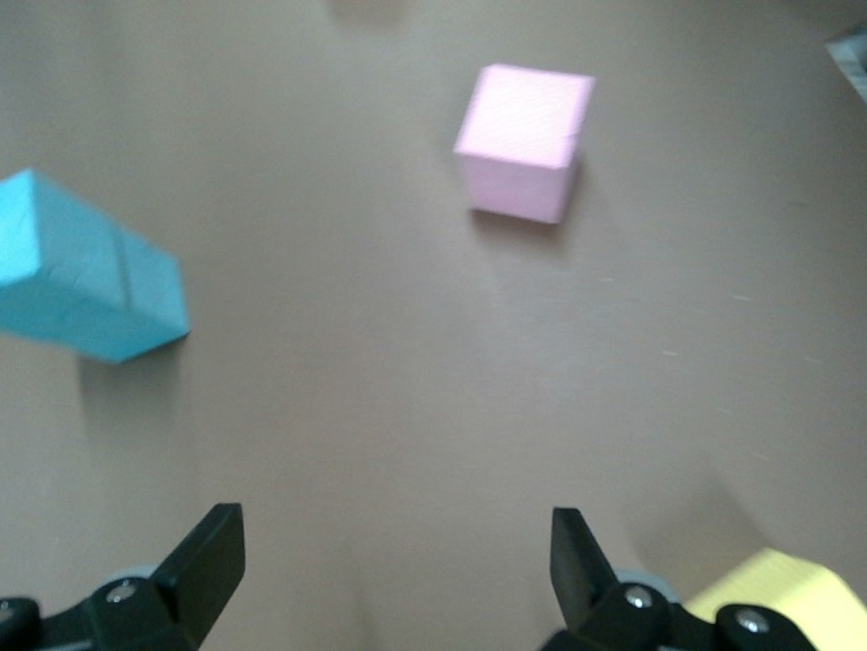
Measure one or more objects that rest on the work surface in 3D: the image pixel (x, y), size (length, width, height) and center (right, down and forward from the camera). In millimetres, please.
- pink cube: [516, 147]; [66, 65, 62]; [57, -108, 323] mm

